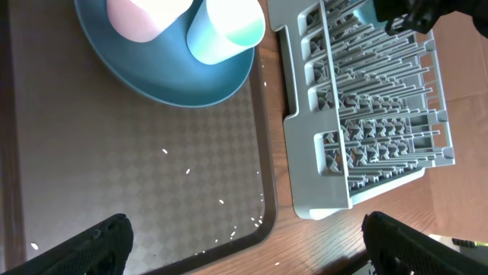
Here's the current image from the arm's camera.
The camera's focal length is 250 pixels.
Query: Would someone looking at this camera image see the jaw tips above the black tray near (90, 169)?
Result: no
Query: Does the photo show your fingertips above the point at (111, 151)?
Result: no
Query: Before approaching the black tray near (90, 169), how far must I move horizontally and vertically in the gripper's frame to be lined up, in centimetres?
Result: 15.6 to the left, 6.5 down
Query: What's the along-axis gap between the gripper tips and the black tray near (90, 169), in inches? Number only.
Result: 5.4
